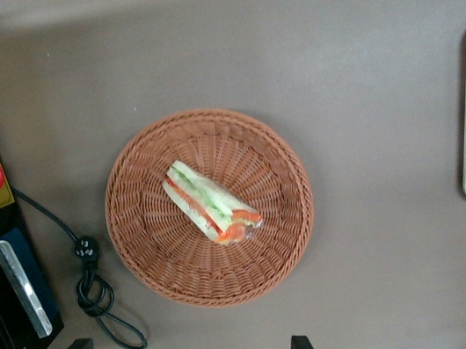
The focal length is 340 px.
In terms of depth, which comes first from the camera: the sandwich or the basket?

the sandwich

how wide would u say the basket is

29.5 centimeters

